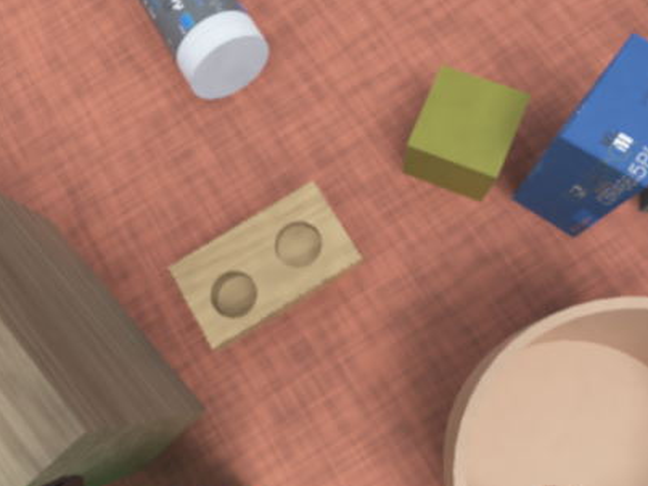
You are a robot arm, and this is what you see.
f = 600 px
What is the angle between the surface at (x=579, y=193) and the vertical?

Approximately 0°

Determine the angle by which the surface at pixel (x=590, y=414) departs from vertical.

Approximately 90°

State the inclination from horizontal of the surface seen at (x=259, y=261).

Approximately 0°

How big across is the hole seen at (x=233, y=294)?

Approximately 0.9 in

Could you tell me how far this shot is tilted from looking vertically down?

Approximately 14°

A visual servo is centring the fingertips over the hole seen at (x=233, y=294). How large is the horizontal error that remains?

Approximately 3.3 in

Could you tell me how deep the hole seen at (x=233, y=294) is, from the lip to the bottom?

Approximately 0.6 in

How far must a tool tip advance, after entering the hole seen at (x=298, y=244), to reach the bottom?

Approximately 0.4 in

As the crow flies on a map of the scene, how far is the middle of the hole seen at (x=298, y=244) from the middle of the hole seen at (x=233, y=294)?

Approximately 1.5 in

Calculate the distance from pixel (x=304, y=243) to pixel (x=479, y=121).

Approximately 3.8 in

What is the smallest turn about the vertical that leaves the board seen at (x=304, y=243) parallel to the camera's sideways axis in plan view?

Approximately 31°

